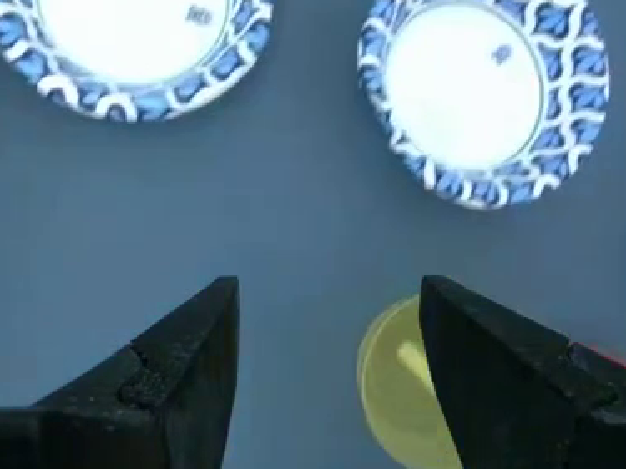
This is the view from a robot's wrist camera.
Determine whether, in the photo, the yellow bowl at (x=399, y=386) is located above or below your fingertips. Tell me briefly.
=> In the photo, the yellow bowl at (x=399, y=386) is below the fingertips.
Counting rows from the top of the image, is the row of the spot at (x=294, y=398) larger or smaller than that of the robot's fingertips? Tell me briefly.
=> The row number is larger for the spot at (x=294, y=398).
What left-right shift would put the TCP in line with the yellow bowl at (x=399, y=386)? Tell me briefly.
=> That's 75 mm to the right.
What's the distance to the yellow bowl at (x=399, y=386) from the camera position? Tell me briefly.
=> 395 mm or so.
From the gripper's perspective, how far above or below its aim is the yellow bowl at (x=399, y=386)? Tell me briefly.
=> Shift 203 mm down to line up.
